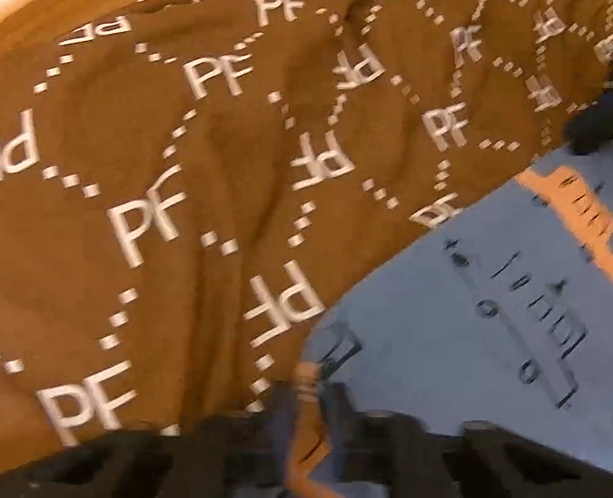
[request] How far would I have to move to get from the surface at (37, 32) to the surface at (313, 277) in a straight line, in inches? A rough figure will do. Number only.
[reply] 8
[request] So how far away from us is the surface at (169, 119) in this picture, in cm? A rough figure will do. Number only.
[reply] 18
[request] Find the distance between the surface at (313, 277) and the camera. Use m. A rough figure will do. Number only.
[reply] 0.19
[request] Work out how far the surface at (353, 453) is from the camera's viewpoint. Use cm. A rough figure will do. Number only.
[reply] 9
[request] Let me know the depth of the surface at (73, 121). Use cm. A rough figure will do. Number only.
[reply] 16
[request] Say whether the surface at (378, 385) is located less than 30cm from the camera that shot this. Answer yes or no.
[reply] yes
